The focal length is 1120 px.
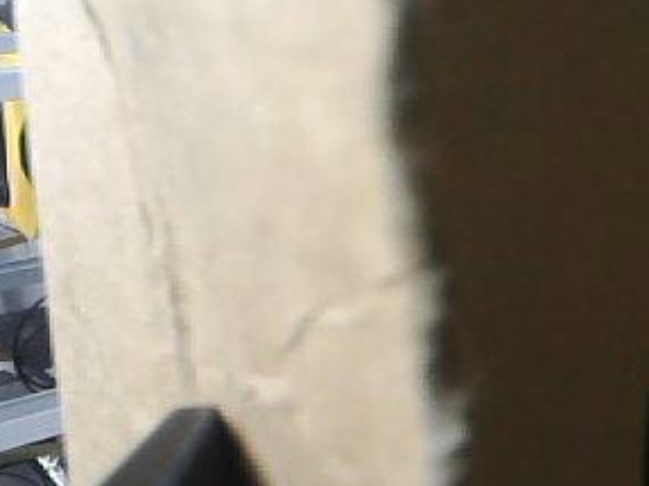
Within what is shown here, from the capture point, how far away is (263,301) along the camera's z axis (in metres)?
0.11

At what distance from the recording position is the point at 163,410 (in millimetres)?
132

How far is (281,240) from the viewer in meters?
0.10

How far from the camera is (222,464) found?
11.4cm

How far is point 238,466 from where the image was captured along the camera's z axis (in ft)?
0.39

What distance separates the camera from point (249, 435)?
11.5 centimetres
